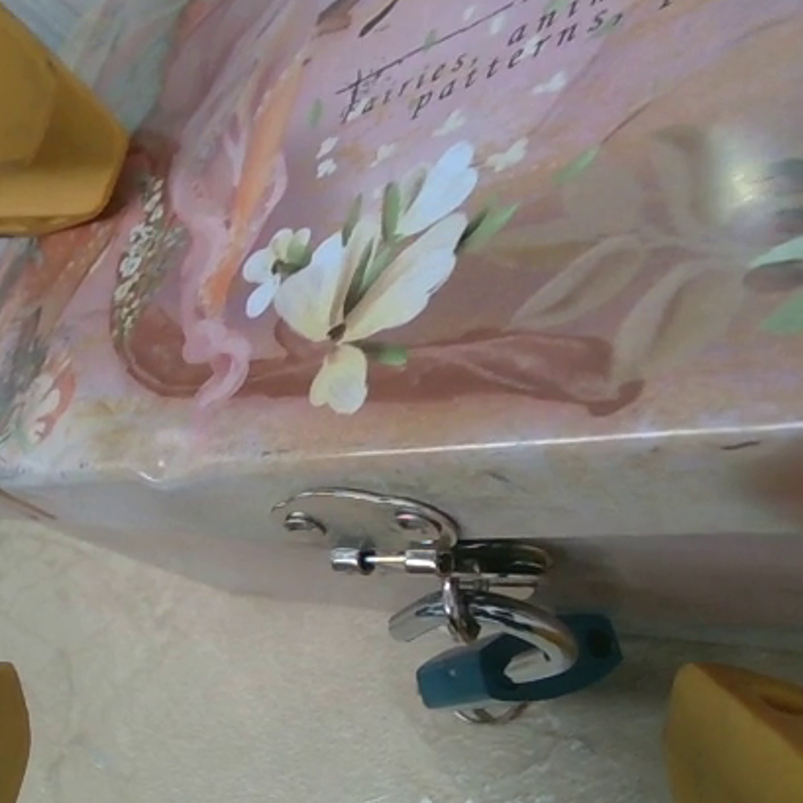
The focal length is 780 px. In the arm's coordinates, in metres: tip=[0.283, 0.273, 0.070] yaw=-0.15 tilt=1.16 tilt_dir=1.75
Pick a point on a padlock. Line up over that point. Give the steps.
Padlock: at (511, 662)
Where the gripper would land: (554, 768)
Gap right in the picture ≈ 0.010 m, ignoring height (the point only appears left of the landing spot because of the viewpoint)
Gap up in the picture ≈ 0.009 m
Picture right, in the arm's axes = (cos(yaw), sin(yaw)) = (cos(-0.15), sin(-0.15)) = (0.989, -0.149)
Picture up, in the arm's axes = (-sin(yaw), cos(yaw)) = (0.149, 0.989)
Move = gap right × picture right + gap up × picture up = 0.010 × (0.989, -0.149) + 0.009 × (0.149, 0.989) = (0.011, 0.007) m
Target = tip + move = (0.283, 0.273) + (0.011, 0.007) = (0.294, 0.280) m
Length of the move = √(0.011² + 0.007²) = 0.013 m
Lined up before the move (within 0.02 m)? 0.013 < 0.02, so yes
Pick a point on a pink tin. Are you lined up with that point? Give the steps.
Pink tin: at (597, 250)
Where the gripper would land: (554, 768)
Gap right in the picture ≈ 0.048 m
Gap up in the picture ≈ 0.024 m
Picture right, in the arm's axes = (cos(yaw), sin(yaw)) = (cos(-0.15), sin(-0.15)) = (0.989, -0.149)
Picture up, in the arm's axes = (-sin(yaw), cos(yaw)) = (0.149, 0.989)
Move = gap right × picture right + gap up × picture up = 0.048 × (0.989, -0.149) + 0.024 × (0.149, 0.989) = (0.051, 0.017) m
Target = tip + move = (0.283, 0.273) + (0.051, 0.017) = (0.334, 0.290) m
Length of the move = √(0.051² + 0.017²) = 0.054 m
Lined up (within 0.02 m)? 0.054 ≥ 0.02, so no
